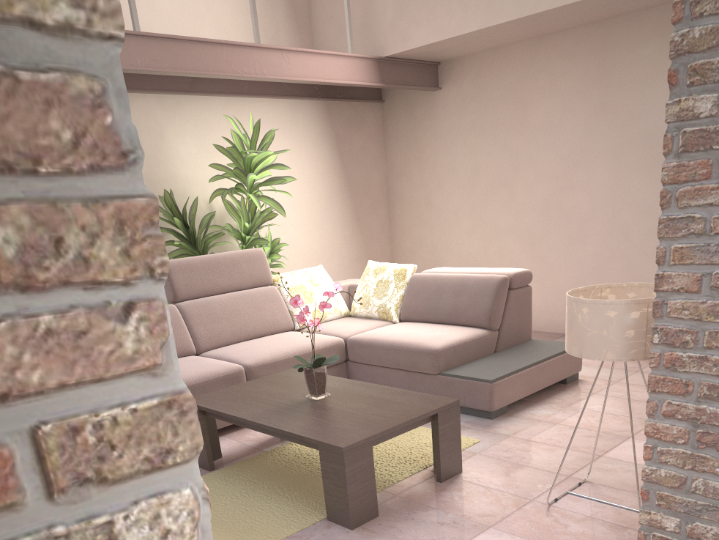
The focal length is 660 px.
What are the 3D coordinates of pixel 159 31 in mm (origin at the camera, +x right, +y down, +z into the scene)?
(-1439, -1647, 5466)

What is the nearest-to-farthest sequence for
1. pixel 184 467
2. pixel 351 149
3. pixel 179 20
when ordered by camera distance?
pixel 184 467 < pixel 179 20 < pixel 351 149

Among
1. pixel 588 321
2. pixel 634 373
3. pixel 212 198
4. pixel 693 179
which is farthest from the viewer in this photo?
pixel 212 198

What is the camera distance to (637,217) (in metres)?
5.14

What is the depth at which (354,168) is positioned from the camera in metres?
6.66

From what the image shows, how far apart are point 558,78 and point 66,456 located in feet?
18.3

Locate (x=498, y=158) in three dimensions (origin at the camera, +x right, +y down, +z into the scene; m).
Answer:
(1.17, -0.90, 5.99)

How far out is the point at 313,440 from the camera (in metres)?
2.53

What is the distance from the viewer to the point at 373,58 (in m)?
5.82

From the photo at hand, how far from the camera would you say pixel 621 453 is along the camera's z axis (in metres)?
2.96

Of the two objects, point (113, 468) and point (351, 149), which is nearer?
point (113, 468)

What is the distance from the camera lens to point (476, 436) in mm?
3369

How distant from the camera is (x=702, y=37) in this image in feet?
6.29

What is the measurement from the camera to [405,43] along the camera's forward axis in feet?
18.7

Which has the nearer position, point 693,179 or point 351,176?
point 693,179

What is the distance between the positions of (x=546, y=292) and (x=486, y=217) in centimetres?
88

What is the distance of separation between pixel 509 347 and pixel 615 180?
5.75 feet

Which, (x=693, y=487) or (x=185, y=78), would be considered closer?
(x=693, y=487)

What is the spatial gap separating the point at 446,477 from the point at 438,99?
4.26 m

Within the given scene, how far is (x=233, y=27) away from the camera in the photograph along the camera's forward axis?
19.4 ft

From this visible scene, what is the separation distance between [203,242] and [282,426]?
273 centimetres

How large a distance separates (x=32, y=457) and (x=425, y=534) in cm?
214

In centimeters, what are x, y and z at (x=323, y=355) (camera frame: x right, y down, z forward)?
(-23, 53, 424)
